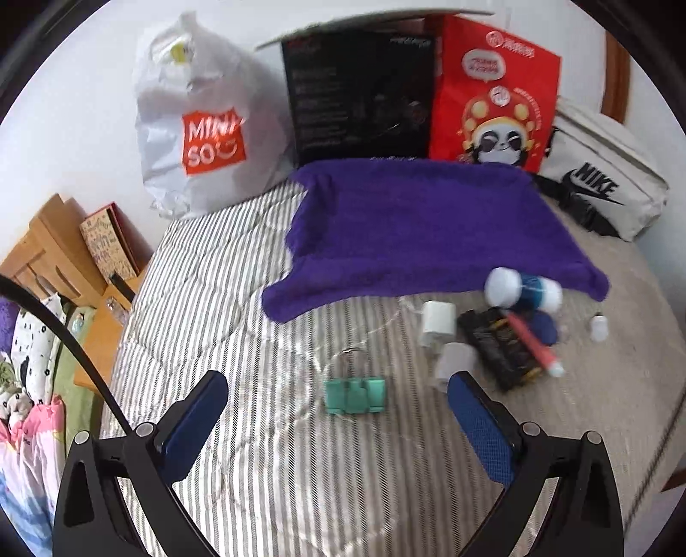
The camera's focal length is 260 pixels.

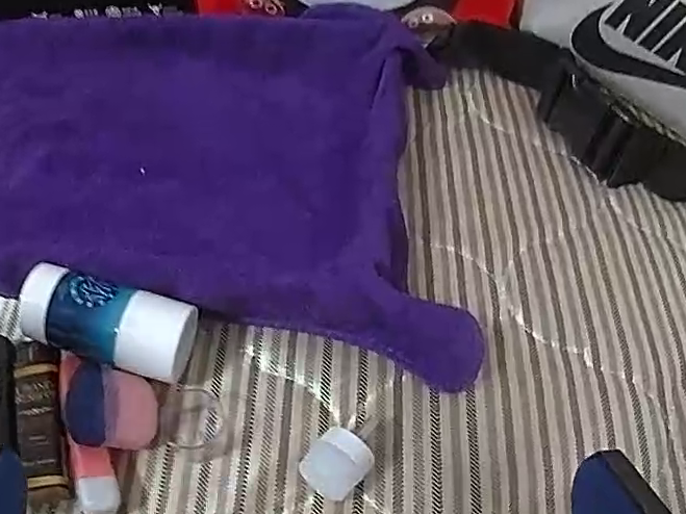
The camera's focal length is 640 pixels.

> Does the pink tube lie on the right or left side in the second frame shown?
Left.
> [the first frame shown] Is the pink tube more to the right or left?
Right.
